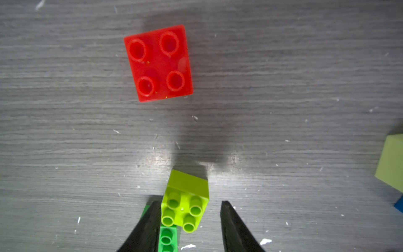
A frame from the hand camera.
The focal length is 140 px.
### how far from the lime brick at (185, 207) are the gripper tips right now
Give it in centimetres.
1.1 centimetres

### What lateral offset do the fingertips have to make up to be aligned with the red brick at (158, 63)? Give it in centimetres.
2.0 centimetres left

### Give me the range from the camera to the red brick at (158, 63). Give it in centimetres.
7.4 centimetres

